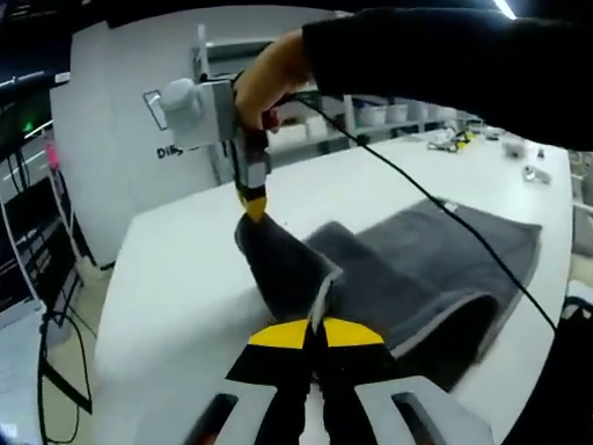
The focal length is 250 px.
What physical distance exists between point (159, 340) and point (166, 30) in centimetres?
300.3

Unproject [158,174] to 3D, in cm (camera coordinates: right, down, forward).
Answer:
(-149.8, -49.7, 231.0)

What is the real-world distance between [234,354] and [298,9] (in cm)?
374.1

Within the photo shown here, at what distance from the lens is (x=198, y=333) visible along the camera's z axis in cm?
31.3

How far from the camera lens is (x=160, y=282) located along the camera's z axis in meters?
0.45

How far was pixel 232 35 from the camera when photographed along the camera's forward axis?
2192 millimetres

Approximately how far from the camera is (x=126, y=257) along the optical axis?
0.57 meters

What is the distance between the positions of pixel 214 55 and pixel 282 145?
122.0cm

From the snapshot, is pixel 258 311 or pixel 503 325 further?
pixel 258 311

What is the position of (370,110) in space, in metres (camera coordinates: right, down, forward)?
(0.970, -1.489, 2.931)

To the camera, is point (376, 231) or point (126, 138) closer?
point (376, 231)

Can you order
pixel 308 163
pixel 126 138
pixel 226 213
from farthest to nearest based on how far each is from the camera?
pixel 126 138
pixel 308 163
pixel 226 213

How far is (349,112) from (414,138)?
4.419 ft

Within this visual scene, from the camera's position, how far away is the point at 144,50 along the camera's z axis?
1765 mm

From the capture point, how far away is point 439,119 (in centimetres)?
364.4

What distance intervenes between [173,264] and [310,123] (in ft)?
8.35

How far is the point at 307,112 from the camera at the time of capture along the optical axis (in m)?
2.86

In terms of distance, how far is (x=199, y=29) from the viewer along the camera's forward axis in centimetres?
151.4

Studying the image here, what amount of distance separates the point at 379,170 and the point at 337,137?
1911 mm

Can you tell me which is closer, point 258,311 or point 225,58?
point 258,311

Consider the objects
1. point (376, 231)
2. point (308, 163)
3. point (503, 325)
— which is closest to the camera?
point (503, 325)

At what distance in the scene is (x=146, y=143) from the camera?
2144 millimetres

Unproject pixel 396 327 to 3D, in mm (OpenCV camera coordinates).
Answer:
(109, 118, 239)
